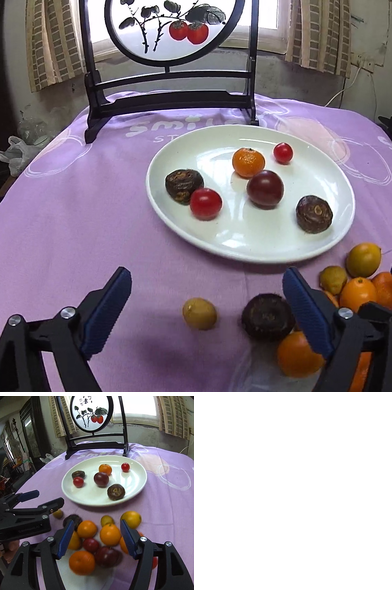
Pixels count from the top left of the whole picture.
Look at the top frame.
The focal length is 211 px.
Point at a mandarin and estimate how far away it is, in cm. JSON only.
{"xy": [248, 162], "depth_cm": 25.2}
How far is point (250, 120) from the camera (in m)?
0.37
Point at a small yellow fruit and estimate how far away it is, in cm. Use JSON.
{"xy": [199, 313], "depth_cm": 14.4}
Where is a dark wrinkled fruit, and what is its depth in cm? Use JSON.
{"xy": [267, 316], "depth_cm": 14.2}
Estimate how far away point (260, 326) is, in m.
0.14
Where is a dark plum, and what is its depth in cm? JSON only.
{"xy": [265, 188], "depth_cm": 21.4}
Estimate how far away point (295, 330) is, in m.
0.14
